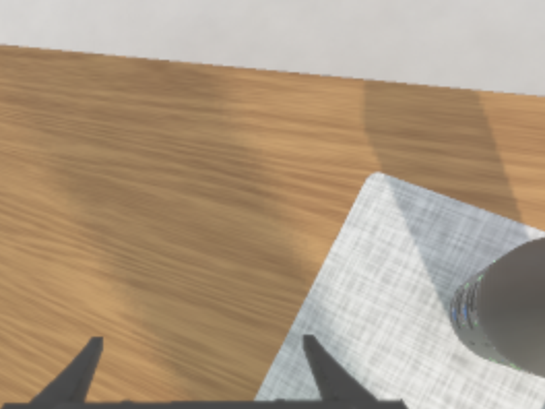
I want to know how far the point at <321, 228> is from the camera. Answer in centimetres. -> I'd estimate 40.2 centimetres.
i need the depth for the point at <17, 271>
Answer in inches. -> The point at <17, 271> sits about 18.5 inches away.
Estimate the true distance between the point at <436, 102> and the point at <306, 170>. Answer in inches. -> About 4.7 inches apart.
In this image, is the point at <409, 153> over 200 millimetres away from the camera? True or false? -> true
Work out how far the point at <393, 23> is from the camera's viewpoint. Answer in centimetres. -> Looks like 114.7 centimetres.
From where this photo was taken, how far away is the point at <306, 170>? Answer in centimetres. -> It's about 42.0 centimetres away.
